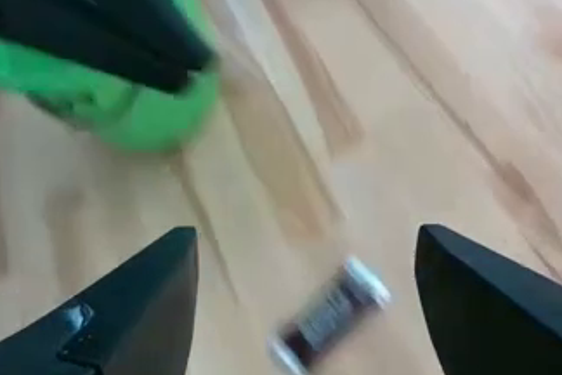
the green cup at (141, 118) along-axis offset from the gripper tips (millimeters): 287
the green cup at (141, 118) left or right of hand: left
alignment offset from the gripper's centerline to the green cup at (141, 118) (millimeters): left by 101; down by 56
